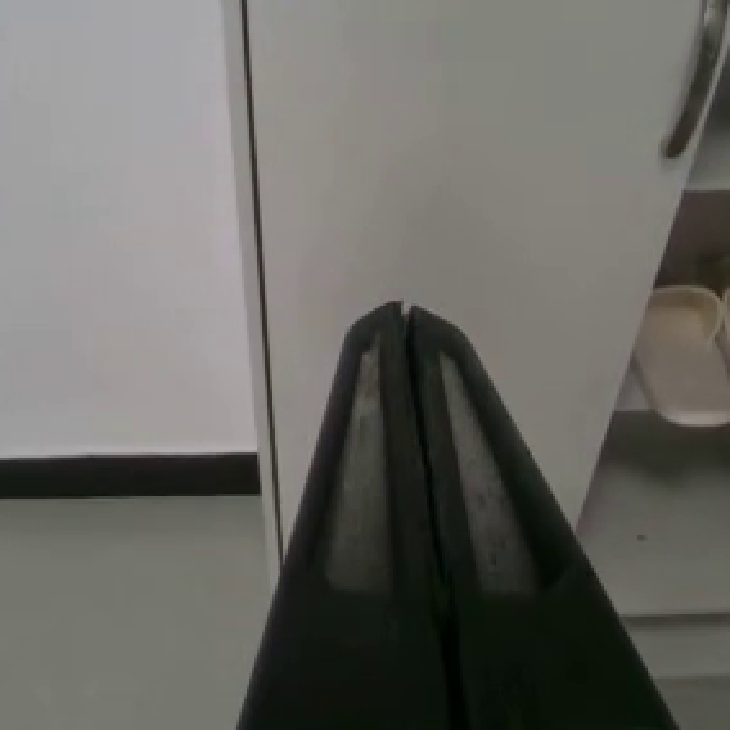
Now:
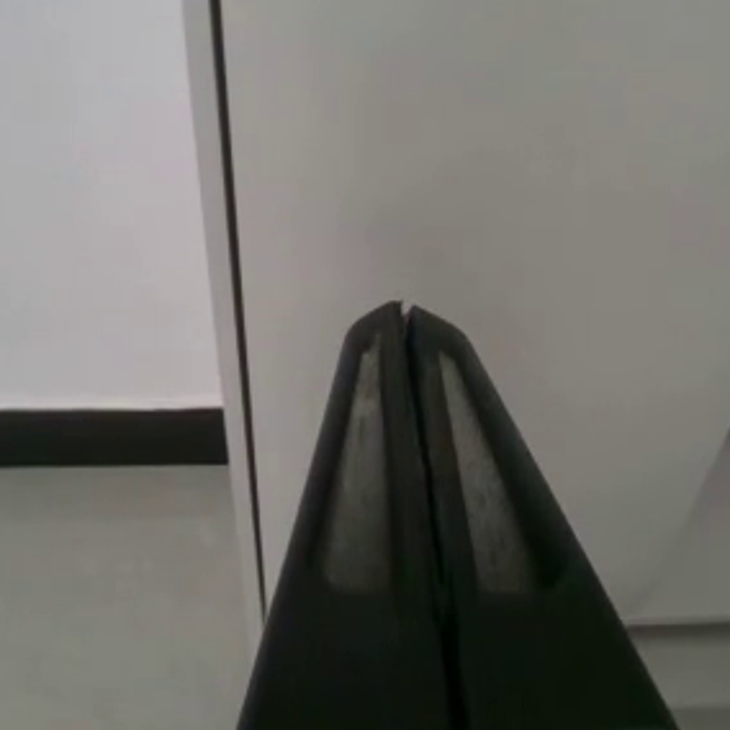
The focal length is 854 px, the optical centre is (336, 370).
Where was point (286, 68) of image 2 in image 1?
[308, 316]
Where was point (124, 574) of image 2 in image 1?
[178, 581]
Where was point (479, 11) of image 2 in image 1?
[412, 288]
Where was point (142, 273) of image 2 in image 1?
[193, 359]
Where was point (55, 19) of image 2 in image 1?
[139, 196]
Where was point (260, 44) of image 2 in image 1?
[295, 307]
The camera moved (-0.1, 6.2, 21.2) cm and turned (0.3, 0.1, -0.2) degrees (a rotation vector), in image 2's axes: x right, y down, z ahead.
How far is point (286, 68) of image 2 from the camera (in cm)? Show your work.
Same point in image 1: (308, 316)
Lens distortion: small
With the camera's turn undone = (308, 316) rotated by (-0.3, -0.1, 0.2) degrees = (307, 320)
Parallax in y = 320 − 68 = 252 px
Pixels from centre = 320 − 370 = -50 px
Depth = (focal length × move down − pixels from centre × move ahead) / parallax = (854 × 6.2 − (-50) × 21.2) / 252 = (5294.8 − (-1060)) / 252 = 6354.8 / 252 = 25.2 cm
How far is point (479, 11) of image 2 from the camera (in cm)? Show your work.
Same point in image 1: (412, 288)
Lens distortion: small
With the camera's turn undone = (412, 288) rotated by (-0.3, -0.1, 0.2) degrees = (411, 293)
Parallax in y = 293 − 11 = 282 px
Pixels from centre = 293 − 370 = -77 px
Depth = (focal length × move down − pixels from centre × move ahead) / parallax = (854 × 6.2 − (-77) × 21.2) / 282 = (5294.8 − (-1632.4)) / 282 = 6927.2 / 282 = 24.6 cm
